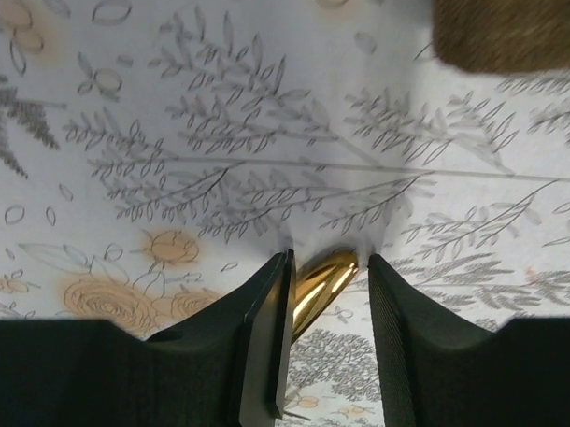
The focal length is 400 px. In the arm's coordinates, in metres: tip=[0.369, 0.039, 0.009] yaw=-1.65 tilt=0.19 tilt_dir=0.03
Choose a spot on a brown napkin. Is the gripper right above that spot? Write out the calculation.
Brown napkin: pixel (513, 24)
Spot straight below the gripper: (329, 257)
Error right in the image ≈ 0.034 m
Error up in the image ≈ 0.090 m
Image right, in the arm's axes = (cos(yaw), sin(yaw)) = (cos(-1.65), sin(-1.65)) = (-0.079, -0.997)
Image up, in the arm's axes = (-sin(yaw), cos(yaw)) = (0.997, -0.079)
Move = error right × image right + error up × image up = 0.034 × (-0.079, -0.997) + 0.090 × (0.997, -0.079) = (0.087, -0.041) m
New position = tip + move = (0.369, 0.039) + (0.087, -0.041) = (0.456, -0.002) m
Length of the move = √(0.087² + (-0.041)²) = 0.096 m
Lined up (within 0.02 m)? 0.096 ≥ 0.02, so no
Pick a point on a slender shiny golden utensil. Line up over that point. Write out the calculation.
Slender shiny golden utensil: pixel (323, 281)
Spot straight below the gripper: (329, 257)
Error right in the image ≈ -0.002 m
Error up in the image ≈ -0.010 m
Image right, in the arm's axes = (cos(yaw), sin(yaw)) = (cos(-1.65), sin(-1.65)) = (-0.079, -0.997)
Image up, in the arm's axes = (-sin(yaw), cos(yaw)) = (0.997, -0.079)
Move = error right × image right + error up × image up = -0.002 × (-0.079, -0.997) + (-0.010) × (0.997, -0.079) = (-0.010, 0.003) m
New position = tip + move = (0.369, 0.039) + (-0.010, 0.003) = (0.359, 0.042) m
Length of the move = √((-0.010)² + 0.003²) = 0.010 m
Already lined up (within 0.02 m)? 0.010 < 0.02, so yes
